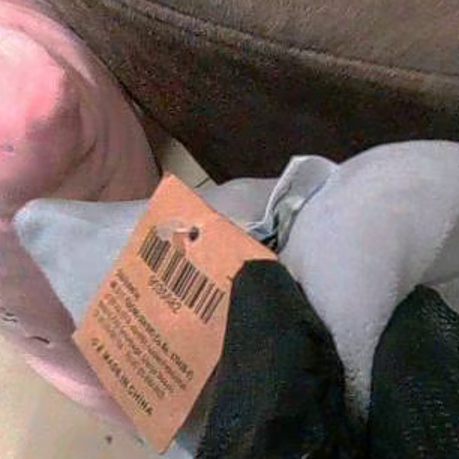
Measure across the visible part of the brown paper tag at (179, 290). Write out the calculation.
Real size ≈ 4.3 cm
Endpoints: (116, 400), (222, 216)
Size in pixels = √((222 − 116)² + (400 − 216)²) = 212 px
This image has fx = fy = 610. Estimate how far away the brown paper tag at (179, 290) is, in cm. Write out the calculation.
Depth = focal length × real size ÷ size in pixels = 610 × 4.3 ÷ 212 = 12.4 cm
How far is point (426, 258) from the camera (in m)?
0.092
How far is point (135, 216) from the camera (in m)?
0.139
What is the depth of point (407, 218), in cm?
9.1
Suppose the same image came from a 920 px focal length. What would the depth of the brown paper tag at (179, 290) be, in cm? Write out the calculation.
Depth = focal length × real size ÷ size in pixels = 920 × 4.3 ÷ 212 = 18.7 cm
